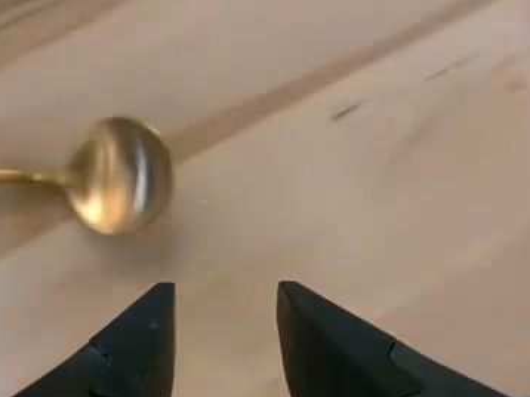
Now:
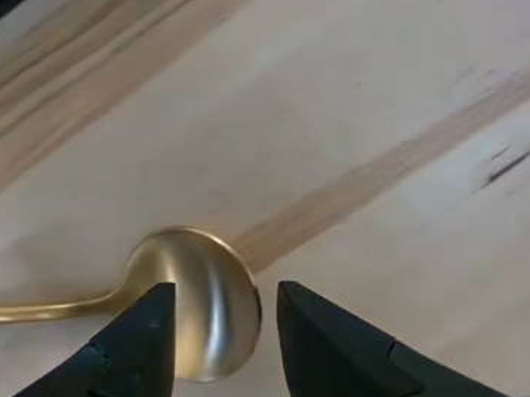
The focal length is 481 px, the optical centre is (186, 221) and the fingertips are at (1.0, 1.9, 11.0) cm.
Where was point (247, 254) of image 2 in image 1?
[172, 148]
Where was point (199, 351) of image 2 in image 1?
[125, 209]
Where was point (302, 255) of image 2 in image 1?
[212, 154]
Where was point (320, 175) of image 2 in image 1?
[227, 98]
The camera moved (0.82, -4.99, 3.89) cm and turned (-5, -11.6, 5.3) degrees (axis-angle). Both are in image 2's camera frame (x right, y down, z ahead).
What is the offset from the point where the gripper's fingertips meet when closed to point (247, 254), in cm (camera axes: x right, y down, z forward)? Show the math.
Match in image 1: (172, 148)
Lens distortion: small
Corrected for the turn = (172, 148) rotated by (5, 11.6, -5.3) degrees = (262, 100)
Disparity in y = 100 − 254 = -154 px
Pixels from centre = 100 − 221 = -121 px
Depth = (focal length × move down − pixels from centre × move ahead) / disparity = (481 × (-4.99) − (-121) × 3.89) / (-154) = (-2400.19 − (-470.69)) / (-154) = -1929.5 / (-154) = 12.5 cm
Right of the camera = (x − centre x) × depth / focal length = (247 − 186) × 12.5 / 481 = 1.6 cm
Down from the camera = (y − centre y) × depth / focal length = (254 − 221) × 12.5 / 481 = 0.9 cm
From the fingertips = (right, down, depth) − fingertips = (1.6, 0.9, 12.5) − (1.0, 1.9, 11.0) = (0.6, -1.0, 1.5) cm
Is that point where the fingertips would close? no
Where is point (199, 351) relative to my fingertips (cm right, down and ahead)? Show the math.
Match in image 1: (125, 209)
Lens distortion: small
Corrected for the turn = (125, 209) rotated by (5, 11.6, -5.3) degrees = (220, 168)
Disparity in y = 168 − 351 = -183 px
Pixels from centre = 168 − 221 = -53 px
Depth = (focal length × move down − pixels from centre × move ahead) / disparity = (481 × (-4.99) − (-53) × 3.89) / (-183) = (-2400.19 − (-206.17)) / (-183) = -2194.02 / (-183) = 12.0 cm
Right of the camera = (x − centre x) × depth / focal length = (199 − 186) × 12.0 / 481 = 0.3 cm
Down from the camera = (y − centre y) × depth / focal length = (351 − 221) × 12.0 / 481 = 3.2 cm
From the fingertips = (right, down, depth) − fingertips = (0.3, 3.2, 12.0) − (1.0, 1.9, 11.0) = (-0.7, 1.3, 1.0) cm
Is that point where the fingertips would close? maybe
